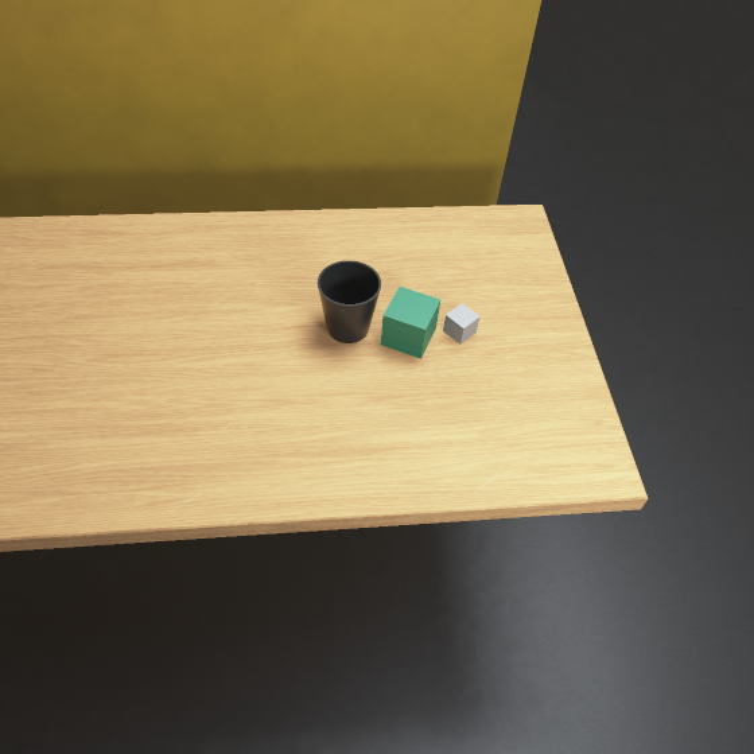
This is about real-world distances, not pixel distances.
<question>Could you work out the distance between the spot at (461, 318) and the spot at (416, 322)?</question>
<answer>7.4 cm</answer>
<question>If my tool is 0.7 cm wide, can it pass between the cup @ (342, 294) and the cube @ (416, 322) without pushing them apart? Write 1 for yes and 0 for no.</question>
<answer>1</answer>
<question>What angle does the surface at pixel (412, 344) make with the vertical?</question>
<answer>0°</answer>
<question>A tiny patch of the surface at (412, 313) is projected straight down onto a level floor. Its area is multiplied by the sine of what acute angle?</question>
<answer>90°</answer>
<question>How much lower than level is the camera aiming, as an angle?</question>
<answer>52°</answer>
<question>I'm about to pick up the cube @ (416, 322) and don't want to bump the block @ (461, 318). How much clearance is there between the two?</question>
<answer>0.9 cm</answer>
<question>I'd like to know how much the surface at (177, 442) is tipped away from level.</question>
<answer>0°</answer>
